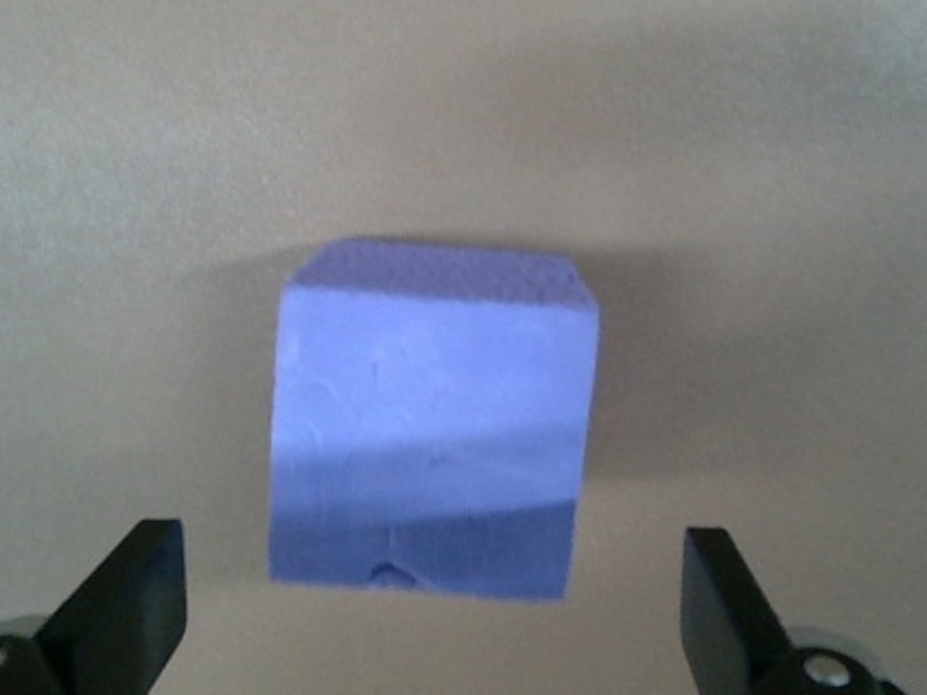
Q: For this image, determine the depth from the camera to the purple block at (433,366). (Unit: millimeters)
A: roughly 159 mm
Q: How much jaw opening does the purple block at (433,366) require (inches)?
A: roughly 2.3 in
